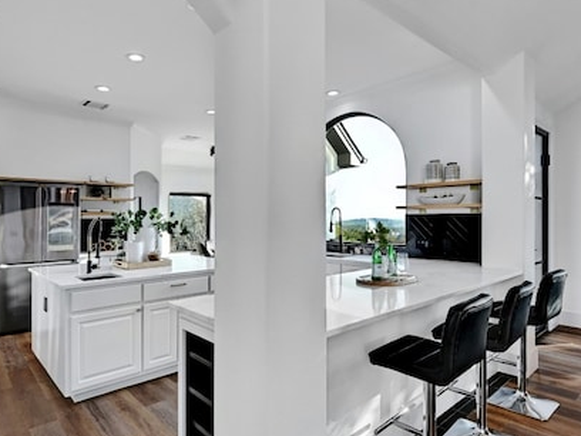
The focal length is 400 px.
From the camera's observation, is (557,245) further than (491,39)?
Yes

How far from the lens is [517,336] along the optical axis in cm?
249

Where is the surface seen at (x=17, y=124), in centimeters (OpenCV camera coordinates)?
(-355, -121, 492)

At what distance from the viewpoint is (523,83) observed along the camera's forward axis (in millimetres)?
3572

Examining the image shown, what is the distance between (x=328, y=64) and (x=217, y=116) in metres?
2.80

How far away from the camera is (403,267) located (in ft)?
10.2

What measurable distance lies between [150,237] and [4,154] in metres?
2.73

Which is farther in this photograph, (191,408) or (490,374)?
(490,374)

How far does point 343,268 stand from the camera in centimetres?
460

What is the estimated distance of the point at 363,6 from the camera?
3.02m

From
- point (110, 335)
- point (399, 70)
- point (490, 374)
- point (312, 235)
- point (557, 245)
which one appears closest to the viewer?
point (312, 235)

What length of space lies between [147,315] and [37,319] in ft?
3.70

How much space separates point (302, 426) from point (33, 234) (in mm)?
4433

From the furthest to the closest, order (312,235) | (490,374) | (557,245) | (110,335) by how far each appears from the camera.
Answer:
(557,245)
(490,374)
(110,335)
(312,235)

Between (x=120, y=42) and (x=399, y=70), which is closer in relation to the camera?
(x=120, y=42)

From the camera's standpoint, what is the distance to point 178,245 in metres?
8.75

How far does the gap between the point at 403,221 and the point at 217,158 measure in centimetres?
357

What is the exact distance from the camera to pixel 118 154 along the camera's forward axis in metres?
6.02

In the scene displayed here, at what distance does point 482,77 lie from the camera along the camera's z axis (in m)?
3.89

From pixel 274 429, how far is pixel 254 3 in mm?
1539

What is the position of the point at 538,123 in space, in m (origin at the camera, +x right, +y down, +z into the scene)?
(2.72, -1.04, 4.78)

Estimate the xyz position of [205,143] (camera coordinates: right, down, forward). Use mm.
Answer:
(-1671, -1438, 7675)

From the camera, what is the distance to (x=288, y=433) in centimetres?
149
